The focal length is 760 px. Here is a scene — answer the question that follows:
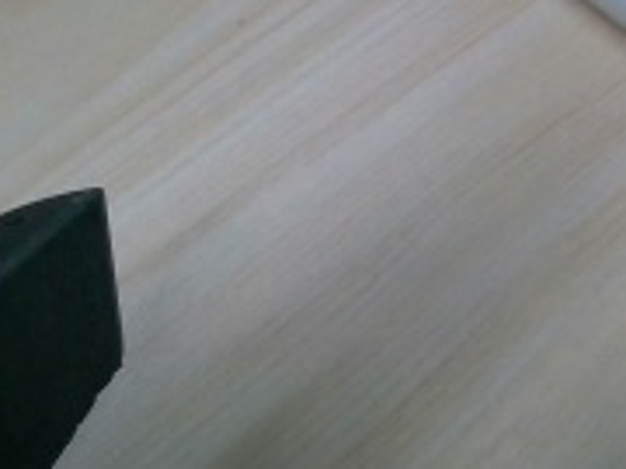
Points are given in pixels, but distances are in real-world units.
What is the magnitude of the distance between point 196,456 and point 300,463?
16 mm

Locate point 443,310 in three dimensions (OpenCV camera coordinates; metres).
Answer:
(0.023, 0.013, 0.130)

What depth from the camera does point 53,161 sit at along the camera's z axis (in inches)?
5.93

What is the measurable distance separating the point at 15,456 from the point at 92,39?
10.9 centimetres

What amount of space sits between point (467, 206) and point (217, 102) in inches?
2.14

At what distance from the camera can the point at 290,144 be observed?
14.8cm

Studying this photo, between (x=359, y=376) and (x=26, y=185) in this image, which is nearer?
(x=359, y=376)

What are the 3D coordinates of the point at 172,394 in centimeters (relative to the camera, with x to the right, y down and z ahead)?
(-2.2, 2.6, 12.9)

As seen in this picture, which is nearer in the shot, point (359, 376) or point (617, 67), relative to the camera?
point (359, 376)

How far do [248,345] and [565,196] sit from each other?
6.4 centimetres

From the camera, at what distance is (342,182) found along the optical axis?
143mm

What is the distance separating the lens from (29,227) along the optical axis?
8.0 centimetres

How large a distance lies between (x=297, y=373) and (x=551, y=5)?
0.315 ft

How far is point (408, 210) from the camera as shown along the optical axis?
0.139m

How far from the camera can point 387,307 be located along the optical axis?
5.19 inches

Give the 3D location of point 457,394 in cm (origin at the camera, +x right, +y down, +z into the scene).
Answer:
(2.4, 2.6, 12.4)

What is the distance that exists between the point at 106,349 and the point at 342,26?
0.314ft

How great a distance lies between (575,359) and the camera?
4.90 inches

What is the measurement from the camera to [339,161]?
0.145 meters

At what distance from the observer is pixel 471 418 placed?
0.401ft

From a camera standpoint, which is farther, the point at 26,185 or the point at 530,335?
the point at 26,185
